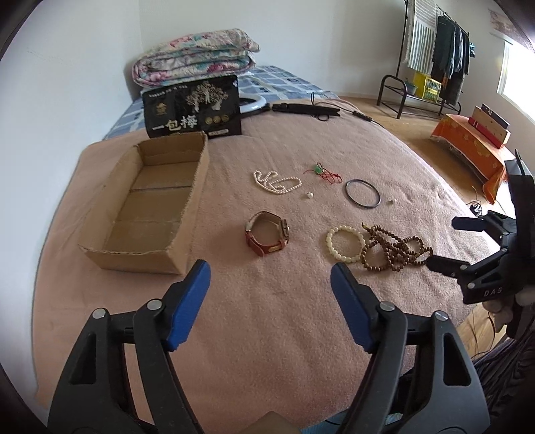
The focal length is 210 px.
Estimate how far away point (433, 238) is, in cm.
27.2
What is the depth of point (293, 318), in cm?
20.7
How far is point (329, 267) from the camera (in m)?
0.249
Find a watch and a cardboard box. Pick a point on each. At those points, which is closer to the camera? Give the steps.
Watch: pixel (260, 249), depth ≈ 25.2 cm
Cardboard box: pixel (140, 222), depth ≈ 29.0 cm
Comparison: 25.2 < 29.0
Closer to the camera: watch
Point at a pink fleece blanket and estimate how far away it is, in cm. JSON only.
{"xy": [270, 342], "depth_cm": 18.8}
